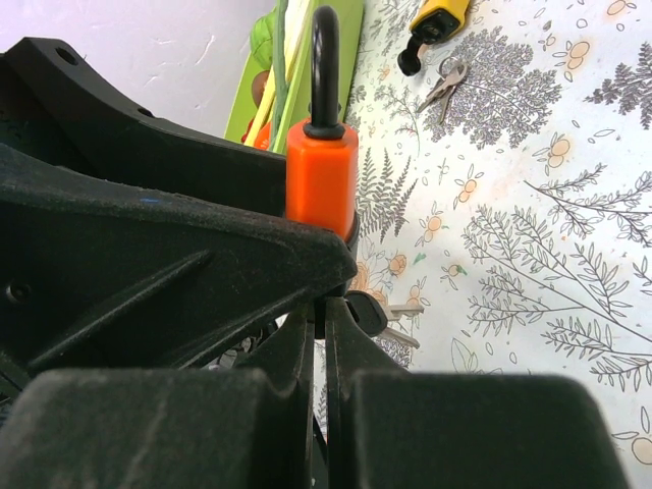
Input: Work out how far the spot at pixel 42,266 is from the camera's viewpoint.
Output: The camera is 9.4 centimetres from the spot at pixel 42,266.
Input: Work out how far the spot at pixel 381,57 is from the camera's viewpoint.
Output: The camera is 43.1 centimetres from the spot at pixel 381,57.
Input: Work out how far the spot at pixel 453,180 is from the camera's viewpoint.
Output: The camera is 28.4 centimetres from the spot at pixel 453,180.
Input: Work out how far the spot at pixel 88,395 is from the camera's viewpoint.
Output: The camera is 3.3 centimetres from the spot at pixel 88,395.
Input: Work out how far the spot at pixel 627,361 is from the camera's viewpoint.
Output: The camera is 16.6 centimetres from the spot at pixel 627,361.
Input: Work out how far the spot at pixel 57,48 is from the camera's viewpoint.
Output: The camera is 14.0 centimetres from the spot at pixel 57,48.
